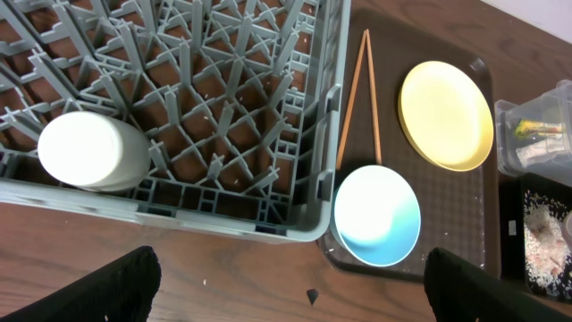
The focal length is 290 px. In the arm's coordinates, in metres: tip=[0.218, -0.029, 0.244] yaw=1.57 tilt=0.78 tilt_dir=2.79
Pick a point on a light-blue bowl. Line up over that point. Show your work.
Light-blue bowl: pixel (376, 213)
Spot straight below the gripper: (214, 245)
Gap right in the picture ≈ 0.209 m
Gap up in the picture ≈ 0.042 m
Picture right, in the arm's axes = (cos(yaw), sin(yaw)) = (cos(1.57), sin(1.57)) = (0.001, 1.000)
Picture up, in the arm's axes = (-sin(yaw), cos(yaw)) = (-1.000, 0.001)
Move = gap right * picture right + gap up * picture up = 0.209 * (0.001, 1.000) + 0.042 * (-1.000, 0.001) = (-0.042, 0.209) m
New position = tip + move = (0.218, -0.029) + (-0.042, 0.209) = (0.176, 0.180) m
Length of the move = sqrt((-0.042)^2 + 0.209^2) = 0.213 m
Lined up to begin with (within 0.02 m)? 0.213 >= 0.02, so no
